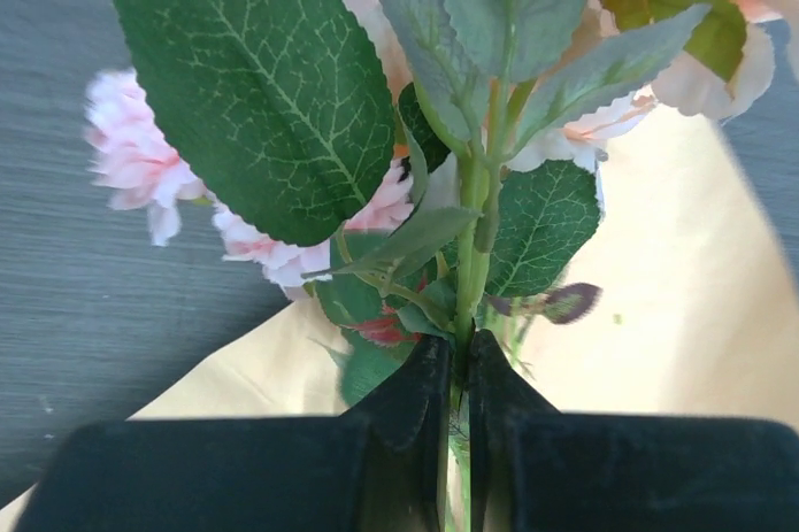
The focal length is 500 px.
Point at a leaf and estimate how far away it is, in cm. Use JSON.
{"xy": [262, 79], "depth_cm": 10.0}
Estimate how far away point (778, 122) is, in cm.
27.0
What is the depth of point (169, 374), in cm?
24.5
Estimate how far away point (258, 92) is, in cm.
10.1
